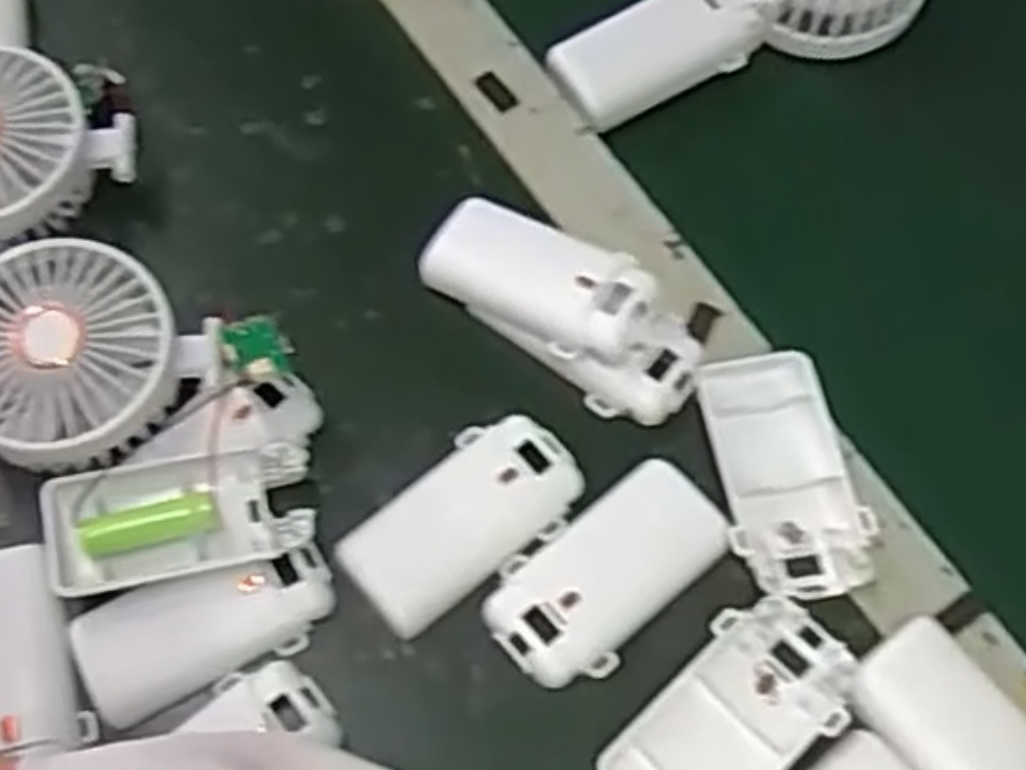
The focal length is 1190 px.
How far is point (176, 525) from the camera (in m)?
0.425
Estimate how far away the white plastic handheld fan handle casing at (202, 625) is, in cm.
42.8
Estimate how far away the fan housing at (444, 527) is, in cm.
44.9
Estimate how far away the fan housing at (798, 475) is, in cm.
45.2
